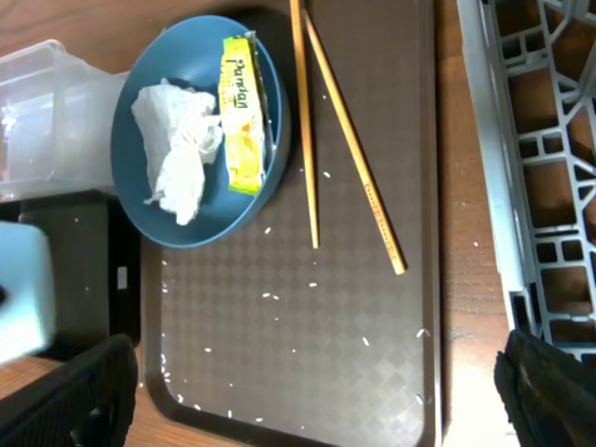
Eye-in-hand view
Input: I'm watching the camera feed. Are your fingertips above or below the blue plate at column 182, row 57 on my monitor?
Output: below
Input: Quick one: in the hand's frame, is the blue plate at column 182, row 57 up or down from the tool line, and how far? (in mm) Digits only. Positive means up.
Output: 51
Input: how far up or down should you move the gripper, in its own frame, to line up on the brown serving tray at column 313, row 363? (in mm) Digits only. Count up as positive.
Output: -177
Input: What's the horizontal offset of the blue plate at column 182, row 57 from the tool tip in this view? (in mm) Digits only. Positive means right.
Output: -125
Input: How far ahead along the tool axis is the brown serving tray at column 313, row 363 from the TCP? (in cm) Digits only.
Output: 18.4
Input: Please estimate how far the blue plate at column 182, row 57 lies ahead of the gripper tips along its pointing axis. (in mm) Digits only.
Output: 344
